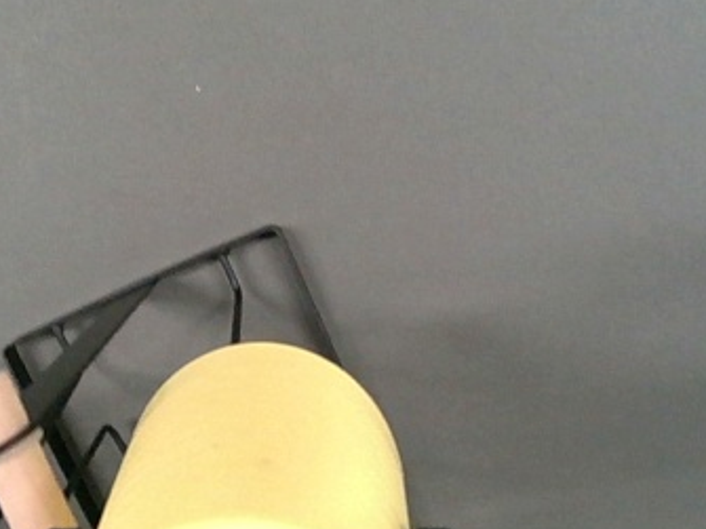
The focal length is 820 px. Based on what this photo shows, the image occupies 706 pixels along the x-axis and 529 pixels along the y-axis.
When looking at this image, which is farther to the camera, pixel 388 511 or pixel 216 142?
pixel 216 142

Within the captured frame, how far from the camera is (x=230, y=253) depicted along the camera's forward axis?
349mm

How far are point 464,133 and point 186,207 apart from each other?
121 millimetres

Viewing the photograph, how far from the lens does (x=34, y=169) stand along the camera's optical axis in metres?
0.337

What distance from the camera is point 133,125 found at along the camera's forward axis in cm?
33.7

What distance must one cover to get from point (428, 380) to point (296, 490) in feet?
0.771

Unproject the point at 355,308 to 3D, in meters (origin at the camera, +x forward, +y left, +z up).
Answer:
(0.357, 0.000, -0.019)

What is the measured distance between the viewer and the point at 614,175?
35.7 cm

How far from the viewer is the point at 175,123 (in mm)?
339

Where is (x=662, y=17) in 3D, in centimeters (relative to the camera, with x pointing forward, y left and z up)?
(34.8, -12.7, 10.1)

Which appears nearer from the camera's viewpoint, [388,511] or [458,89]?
[388,511]

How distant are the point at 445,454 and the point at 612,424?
0.076m

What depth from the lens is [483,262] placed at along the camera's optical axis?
35.9 cm

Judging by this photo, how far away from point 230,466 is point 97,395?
0.771ft

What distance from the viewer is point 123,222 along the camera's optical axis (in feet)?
1.126

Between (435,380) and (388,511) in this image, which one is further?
(435,380)

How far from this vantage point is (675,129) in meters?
0.356

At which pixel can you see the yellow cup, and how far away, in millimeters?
[249,496], 130 millimeters
